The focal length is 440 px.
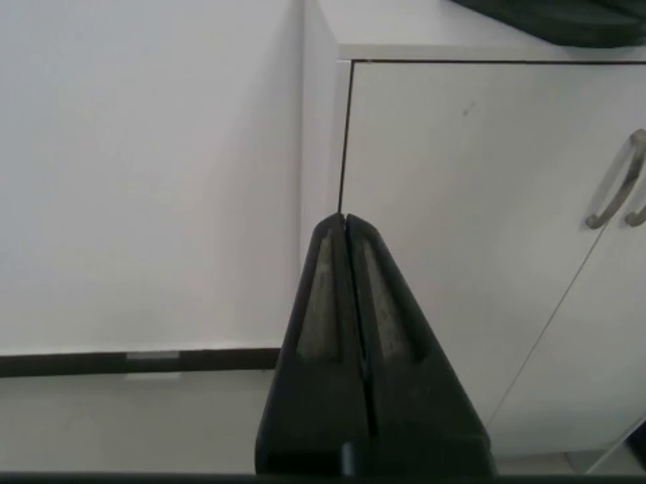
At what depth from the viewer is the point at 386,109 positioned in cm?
26.1

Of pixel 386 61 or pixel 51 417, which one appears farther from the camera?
pixel 51 417

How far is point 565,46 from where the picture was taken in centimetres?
24.7

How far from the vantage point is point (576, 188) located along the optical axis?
31.5 centimetres

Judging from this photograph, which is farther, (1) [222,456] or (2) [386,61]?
(1) [222,456]

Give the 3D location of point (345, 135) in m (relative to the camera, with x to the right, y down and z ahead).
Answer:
(0.013, -0.065, 0.269)

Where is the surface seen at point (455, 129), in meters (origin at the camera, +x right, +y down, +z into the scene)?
(0.082, -0.069, 0.275)

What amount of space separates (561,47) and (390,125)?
0.102 m

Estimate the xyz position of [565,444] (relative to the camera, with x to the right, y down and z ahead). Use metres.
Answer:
(0.337, 0.282, 0.612)

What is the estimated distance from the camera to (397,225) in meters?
0.319

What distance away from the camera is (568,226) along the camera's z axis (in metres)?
0.338

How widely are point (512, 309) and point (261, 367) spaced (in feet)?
1.228

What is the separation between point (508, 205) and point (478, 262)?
2.20 inches

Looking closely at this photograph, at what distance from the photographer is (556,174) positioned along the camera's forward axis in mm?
305

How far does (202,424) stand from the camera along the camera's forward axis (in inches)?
22.36

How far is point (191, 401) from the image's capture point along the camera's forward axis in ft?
1.936

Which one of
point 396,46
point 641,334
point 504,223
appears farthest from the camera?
point 641,334

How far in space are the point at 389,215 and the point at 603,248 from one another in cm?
18.7

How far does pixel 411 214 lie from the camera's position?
12.36 inches

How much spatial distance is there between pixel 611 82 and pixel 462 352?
0.264 m

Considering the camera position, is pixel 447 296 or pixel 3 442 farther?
pixel 3 442

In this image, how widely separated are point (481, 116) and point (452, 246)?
105 mm

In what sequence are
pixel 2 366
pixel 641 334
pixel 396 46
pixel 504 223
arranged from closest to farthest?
pixel 396 46, pixel 504 223, pixel 641 334, pixel 2 366
